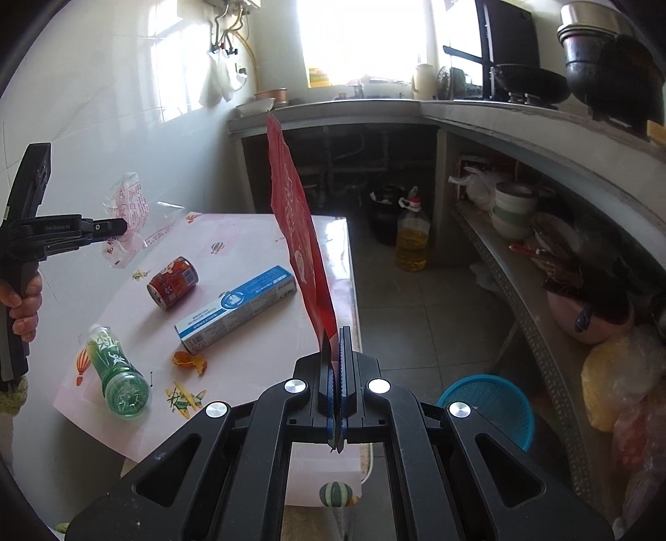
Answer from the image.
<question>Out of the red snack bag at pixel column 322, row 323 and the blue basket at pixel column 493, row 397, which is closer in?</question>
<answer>The red snack bag</answer>
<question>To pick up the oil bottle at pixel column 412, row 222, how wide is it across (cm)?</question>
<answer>Approx. 14.4 centimetres</answer>
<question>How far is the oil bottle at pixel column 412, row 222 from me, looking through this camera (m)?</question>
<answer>Approx. 1.113 metres</answer>
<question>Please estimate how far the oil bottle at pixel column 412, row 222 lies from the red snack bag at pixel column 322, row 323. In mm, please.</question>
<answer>Approx. 1094 millimetres</answer>
